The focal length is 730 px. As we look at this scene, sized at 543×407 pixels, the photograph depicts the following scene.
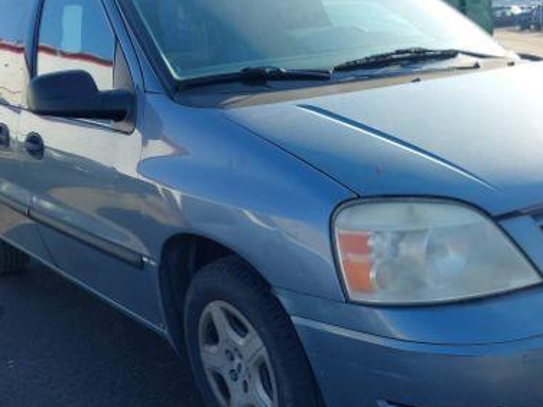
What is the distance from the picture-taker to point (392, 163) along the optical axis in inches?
81.8

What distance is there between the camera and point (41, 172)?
364 centimetres

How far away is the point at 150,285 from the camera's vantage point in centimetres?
292

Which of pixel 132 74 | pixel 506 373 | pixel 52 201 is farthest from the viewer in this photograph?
pixel 52 201

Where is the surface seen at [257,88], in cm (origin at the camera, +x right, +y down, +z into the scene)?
(-5, -42, 272)

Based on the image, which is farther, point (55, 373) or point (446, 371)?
point (55, 373)

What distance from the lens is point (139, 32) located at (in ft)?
9.58

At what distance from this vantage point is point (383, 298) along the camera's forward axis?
6.35ft

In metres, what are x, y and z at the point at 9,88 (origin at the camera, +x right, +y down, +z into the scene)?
(-1.34, -0.58, 3.97)

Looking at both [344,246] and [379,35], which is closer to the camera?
[344,246]

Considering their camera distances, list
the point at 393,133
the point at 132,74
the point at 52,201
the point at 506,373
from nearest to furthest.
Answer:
the point at 506,373, the point at 393,133, the point at 132,74, the point at 52,201

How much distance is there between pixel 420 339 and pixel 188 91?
1.34 metres

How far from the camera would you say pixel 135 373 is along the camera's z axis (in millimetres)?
3566

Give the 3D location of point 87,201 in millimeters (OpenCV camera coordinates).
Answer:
(-784, -5, 3245)

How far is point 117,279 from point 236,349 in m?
0.88

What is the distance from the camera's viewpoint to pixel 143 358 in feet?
12.2

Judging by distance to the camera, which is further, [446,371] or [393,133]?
[393,133]

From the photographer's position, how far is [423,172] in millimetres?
2031

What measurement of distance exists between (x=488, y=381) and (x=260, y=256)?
0.78 metres

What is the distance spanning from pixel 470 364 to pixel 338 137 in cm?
79

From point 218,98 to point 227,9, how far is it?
625mm

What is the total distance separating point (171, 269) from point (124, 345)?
1.25 m

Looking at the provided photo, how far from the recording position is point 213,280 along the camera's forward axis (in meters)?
2.48
